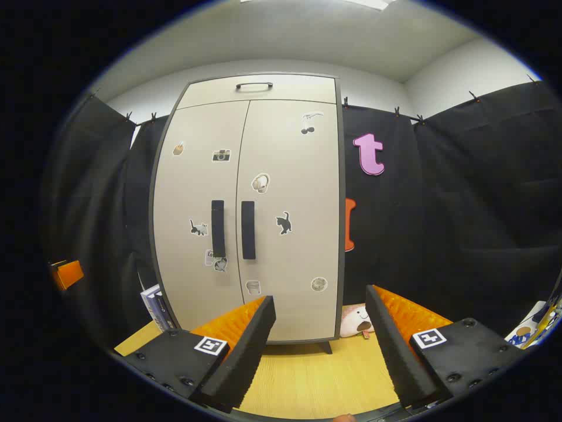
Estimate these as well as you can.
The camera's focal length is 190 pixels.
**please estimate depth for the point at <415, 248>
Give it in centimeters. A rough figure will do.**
89 cm

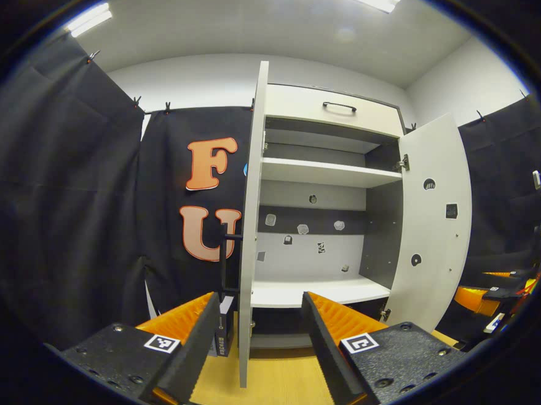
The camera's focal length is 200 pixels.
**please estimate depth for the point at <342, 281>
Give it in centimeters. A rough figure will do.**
70 cm

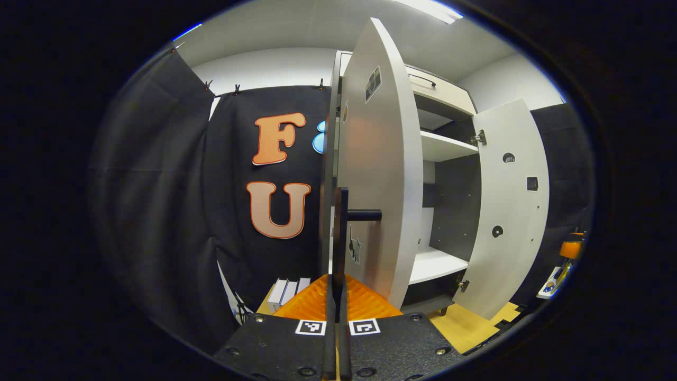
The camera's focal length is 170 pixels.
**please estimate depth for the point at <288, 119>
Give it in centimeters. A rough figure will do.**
81 cm

